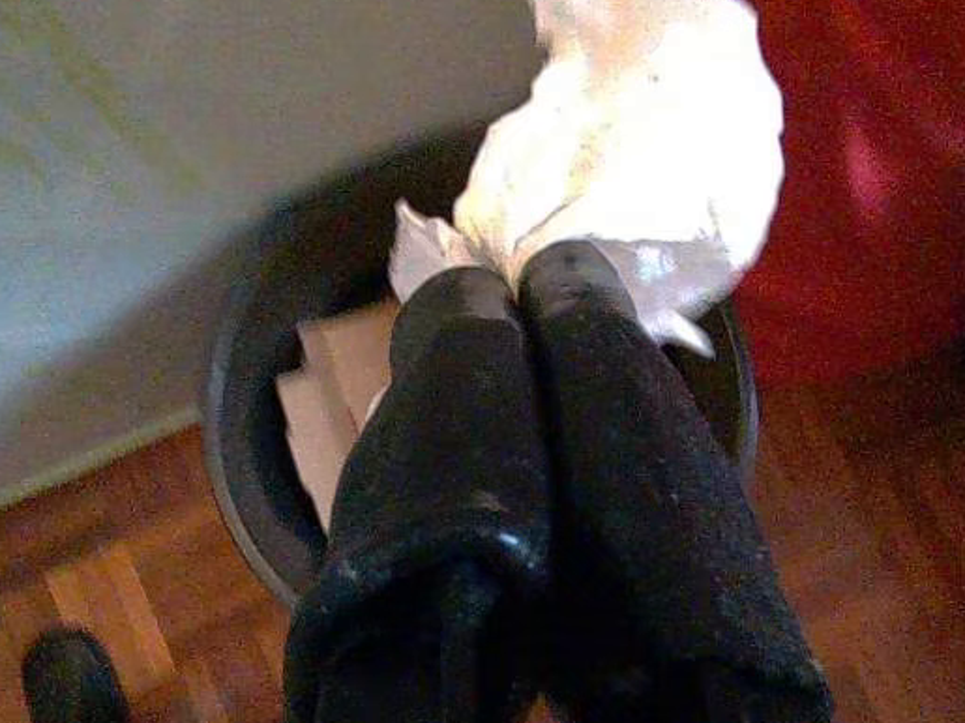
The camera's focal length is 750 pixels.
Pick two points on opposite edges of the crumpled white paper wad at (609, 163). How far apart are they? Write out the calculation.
Real span ~ 4.9 cm
Edges: (501, 118), (767, 229)
Apparent span = sqrt((767 - 501)**2 + (229 - 118)**2) = 288 px
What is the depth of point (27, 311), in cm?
38.1
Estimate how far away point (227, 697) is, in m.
0.64
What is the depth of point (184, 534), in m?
0.66
